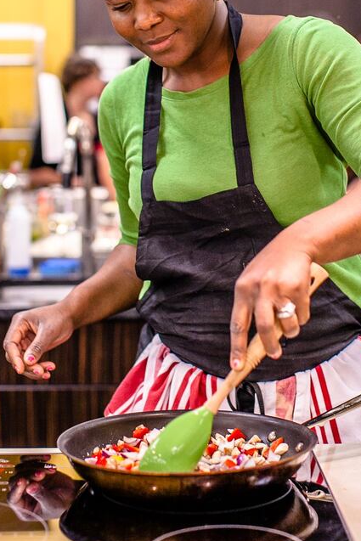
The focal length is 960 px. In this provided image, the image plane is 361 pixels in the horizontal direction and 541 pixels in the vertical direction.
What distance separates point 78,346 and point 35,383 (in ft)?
0.51

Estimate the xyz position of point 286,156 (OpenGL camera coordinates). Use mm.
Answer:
(166, 178, -1497)

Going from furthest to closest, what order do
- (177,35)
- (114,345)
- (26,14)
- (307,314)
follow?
(26,14), (114,345), (177,35), (307,314)

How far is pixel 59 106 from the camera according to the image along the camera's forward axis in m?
4.12

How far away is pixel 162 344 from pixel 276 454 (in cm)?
53

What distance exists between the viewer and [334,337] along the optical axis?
1.57 metres

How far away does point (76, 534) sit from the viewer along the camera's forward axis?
40.9 inches

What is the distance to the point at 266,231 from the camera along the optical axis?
1532 millimetres

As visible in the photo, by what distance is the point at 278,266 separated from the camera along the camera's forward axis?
1.07m

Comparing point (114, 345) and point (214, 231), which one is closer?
point (214, 231)

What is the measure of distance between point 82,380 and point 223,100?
130 centimetres

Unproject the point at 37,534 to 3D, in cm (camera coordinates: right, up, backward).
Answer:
(-15, -28, -104)

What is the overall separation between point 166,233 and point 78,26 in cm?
564

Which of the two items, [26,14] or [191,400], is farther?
[26,14]

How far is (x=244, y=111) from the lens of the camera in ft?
4.97

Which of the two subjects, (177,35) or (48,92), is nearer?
(177,35)

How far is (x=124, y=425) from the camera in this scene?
129 centimetres

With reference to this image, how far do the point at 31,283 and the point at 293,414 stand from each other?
171cm

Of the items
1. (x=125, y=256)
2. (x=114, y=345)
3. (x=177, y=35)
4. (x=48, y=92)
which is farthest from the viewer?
(x=48, y=92)

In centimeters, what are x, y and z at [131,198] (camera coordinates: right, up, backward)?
(-9, 13, -168)

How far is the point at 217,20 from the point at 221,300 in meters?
0.45

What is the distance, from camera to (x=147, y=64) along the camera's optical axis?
1676mm

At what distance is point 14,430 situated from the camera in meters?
2.66
